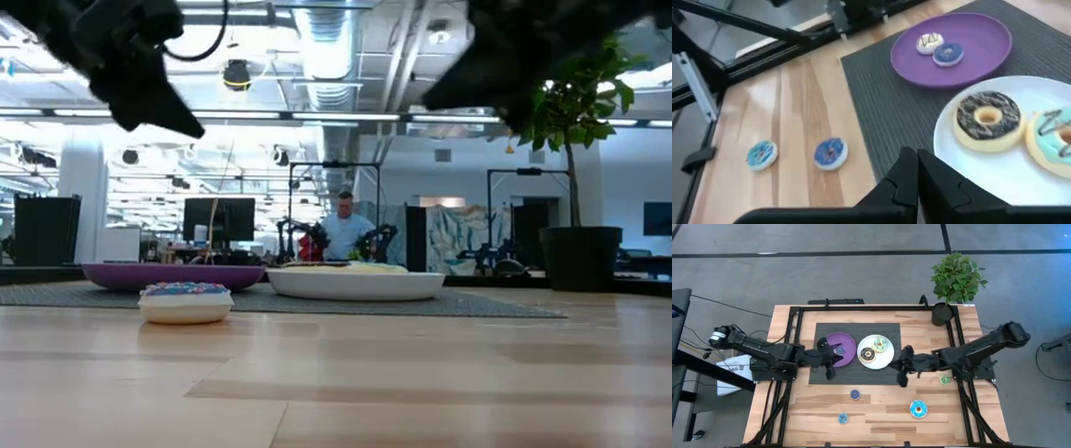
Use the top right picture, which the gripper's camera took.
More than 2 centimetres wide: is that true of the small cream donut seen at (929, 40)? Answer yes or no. Yes.
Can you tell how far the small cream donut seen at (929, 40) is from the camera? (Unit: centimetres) Approximately 41.9 centimetres.
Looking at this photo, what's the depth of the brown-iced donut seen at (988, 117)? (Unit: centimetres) Approximately 27.8 centimetres.
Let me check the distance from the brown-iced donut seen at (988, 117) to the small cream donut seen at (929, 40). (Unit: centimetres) Approximately 20.3 centimetres.
